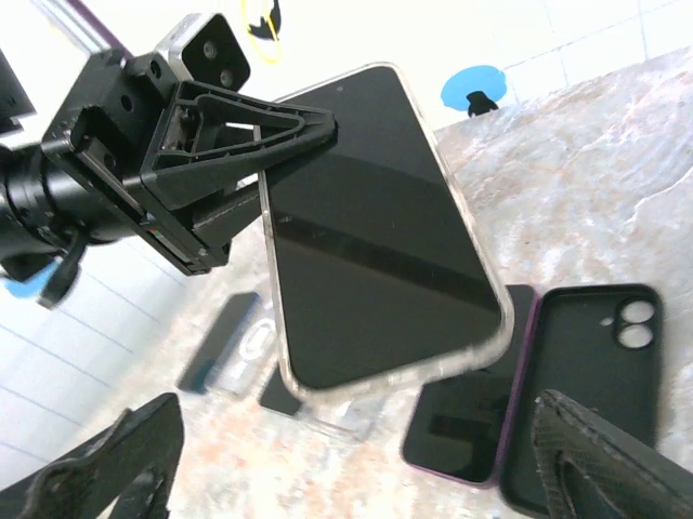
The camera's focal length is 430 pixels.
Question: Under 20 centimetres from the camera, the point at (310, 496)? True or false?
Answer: false

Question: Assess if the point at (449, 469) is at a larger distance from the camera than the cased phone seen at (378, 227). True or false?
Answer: true

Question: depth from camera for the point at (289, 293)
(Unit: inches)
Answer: 5.9 inches

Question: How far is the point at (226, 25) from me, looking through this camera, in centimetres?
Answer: 23.4 centimetres

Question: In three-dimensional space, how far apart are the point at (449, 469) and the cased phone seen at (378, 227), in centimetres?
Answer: 18.8 centimetres

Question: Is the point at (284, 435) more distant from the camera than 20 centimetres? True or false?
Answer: true

